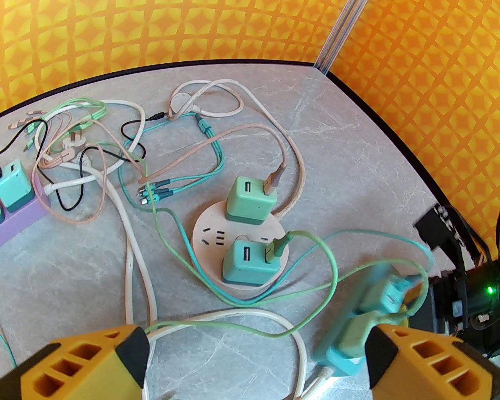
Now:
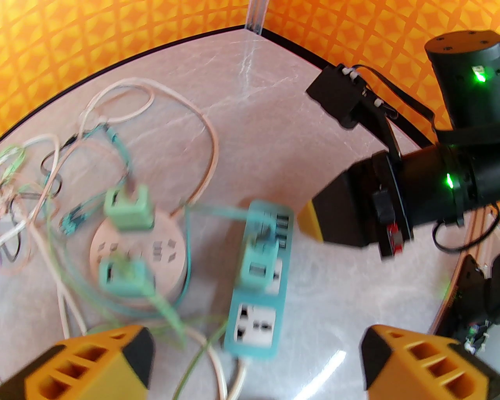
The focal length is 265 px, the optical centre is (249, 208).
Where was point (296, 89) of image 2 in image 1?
[358, 136]
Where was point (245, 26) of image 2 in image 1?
[314, 65]
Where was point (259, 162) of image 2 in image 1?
[331, 190]
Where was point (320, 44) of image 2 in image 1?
[378, 100]
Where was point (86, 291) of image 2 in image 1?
[162, 265]
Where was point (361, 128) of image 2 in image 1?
[404, 183]
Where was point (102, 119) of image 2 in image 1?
[195, 108]
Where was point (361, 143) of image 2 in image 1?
[403, 195]
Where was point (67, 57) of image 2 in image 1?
[160, 36]
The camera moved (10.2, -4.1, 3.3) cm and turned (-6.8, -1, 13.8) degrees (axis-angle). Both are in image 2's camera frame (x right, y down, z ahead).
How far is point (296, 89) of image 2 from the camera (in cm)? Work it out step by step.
Same point in image 1: (358, 136)
Lens distortion: too large to triangulate
Estimated depth ≈ 44.2 cm
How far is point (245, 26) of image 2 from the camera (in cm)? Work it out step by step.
Same point in image 1: (314, 65)
Lens distortion: too large to triangulate
Estimated depth ≈ 61.5 cm
